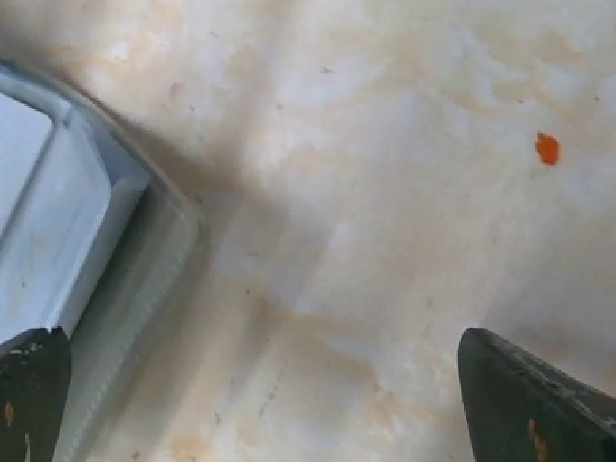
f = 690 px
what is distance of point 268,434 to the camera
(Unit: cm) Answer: 18.2 cm
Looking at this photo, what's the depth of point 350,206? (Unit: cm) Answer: 17.1 cm
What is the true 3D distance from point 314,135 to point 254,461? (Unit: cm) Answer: 8.9 cm
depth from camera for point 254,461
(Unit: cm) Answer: 18.4 cm
